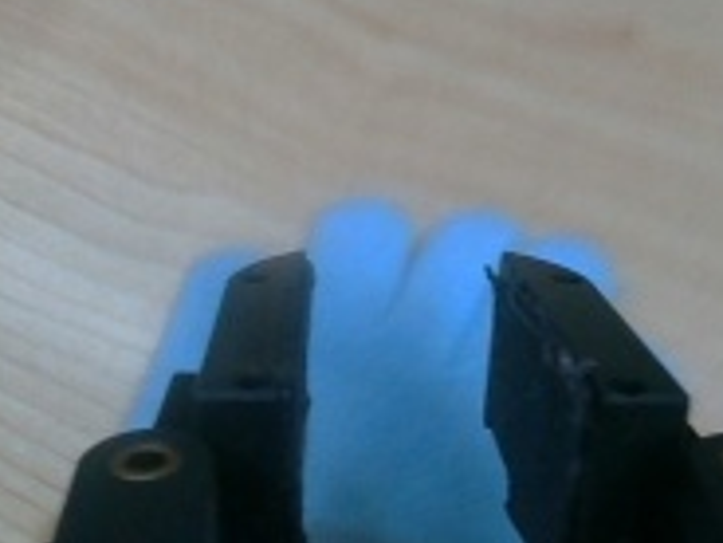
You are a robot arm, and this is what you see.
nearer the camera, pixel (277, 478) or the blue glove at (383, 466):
pixel (277, 478)
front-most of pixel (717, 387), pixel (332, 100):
pixel (717, 387)
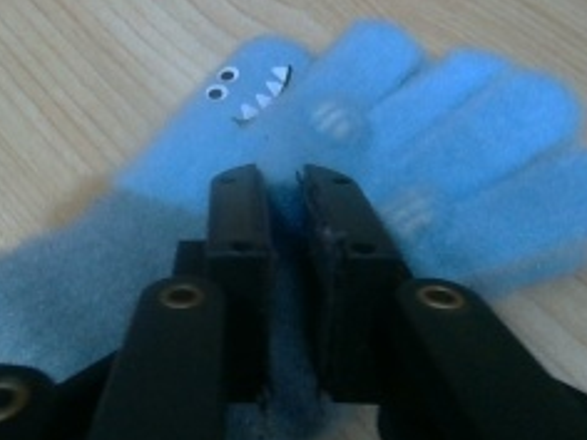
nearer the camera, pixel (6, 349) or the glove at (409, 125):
pixel (6, 349)
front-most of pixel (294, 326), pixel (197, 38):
pixel (294, 326)
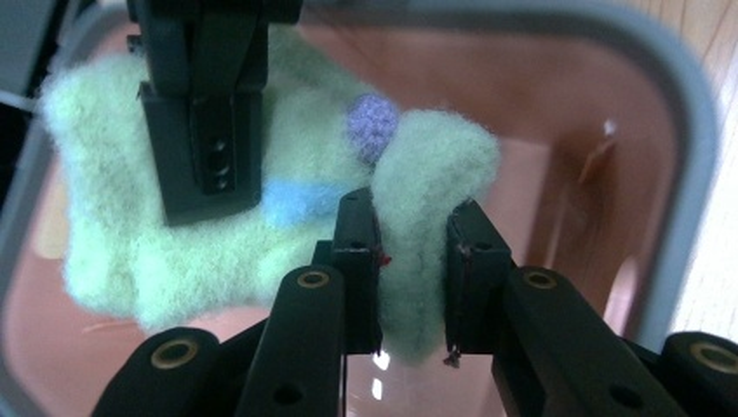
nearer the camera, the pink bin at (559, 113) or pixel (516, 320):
pixel (516, 320)
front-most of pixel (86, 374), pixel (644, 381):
pixel (644, 381)
